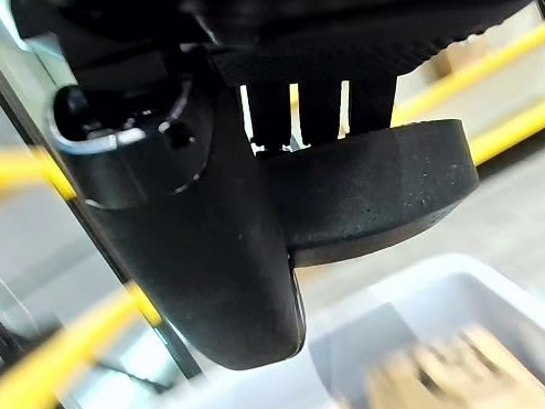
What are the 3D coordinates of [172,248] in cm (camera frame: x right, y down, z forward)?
(-1.9, 0.8, 6.4)

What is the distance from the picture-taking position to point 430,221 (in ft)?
0.273

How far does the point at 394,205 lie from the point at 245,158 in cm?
3.9

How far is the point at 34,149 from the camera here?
33.52 inches

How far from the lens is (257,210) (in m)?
0.068

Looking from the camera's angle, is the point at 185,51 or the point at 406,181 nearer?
the point at 185,51

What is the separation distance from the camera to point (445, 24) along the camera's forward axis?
0.052m

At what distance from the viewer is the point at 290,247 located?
76 mm

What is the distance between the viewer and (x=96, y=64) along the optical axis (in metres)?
0.055

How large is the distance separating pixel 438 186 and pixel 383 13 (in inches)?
1.89

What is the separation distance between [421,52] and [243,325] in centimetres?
6.7

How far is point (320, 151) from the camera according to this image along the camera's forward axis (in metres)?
0.079

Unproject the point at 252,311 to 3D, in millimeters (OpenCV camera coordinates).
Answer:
(-5, 24, 74)

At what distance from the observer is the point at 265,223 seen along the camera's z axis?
69 millimetres

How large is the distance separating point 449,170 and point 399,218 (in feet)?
0.068

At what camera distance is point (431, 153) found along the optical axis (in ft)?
0.278

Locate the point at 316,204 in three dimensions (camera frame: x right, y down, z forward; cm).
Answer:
(1.0, 0.0, 7.7)

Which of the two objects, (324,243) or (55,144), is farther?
(324,243)

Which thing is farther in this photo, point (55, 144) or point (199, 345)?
point (199, 345)
